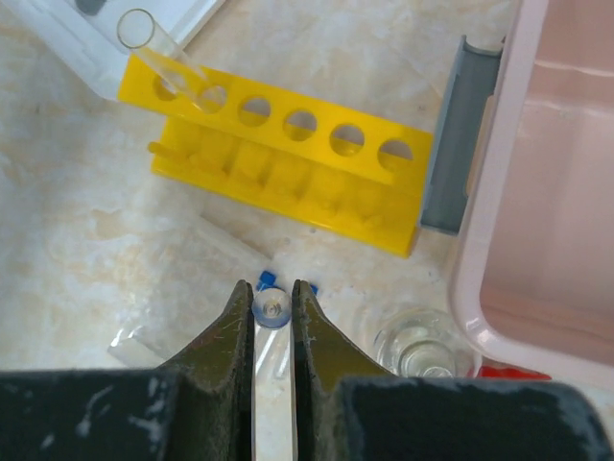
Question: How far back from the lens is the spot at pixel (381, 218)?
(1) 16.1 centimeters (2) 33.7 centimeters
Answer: 2

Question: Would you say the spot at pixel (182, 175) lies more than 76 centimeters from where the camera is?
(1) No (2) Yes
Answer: 1

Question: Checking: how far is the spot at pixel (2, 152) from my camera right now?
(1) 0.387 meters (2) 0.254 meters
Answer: 1

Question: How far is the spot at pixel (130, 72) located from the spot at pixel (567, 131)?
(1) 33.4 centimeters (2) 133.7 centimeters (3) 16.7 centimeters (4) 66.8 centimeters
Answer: 1

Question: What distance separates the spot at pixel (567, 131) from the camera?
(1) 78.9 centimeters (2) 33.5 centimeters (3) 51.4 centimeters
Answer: 2

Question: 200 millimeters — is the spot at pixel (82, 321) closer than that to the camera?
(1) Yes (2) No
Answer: 2

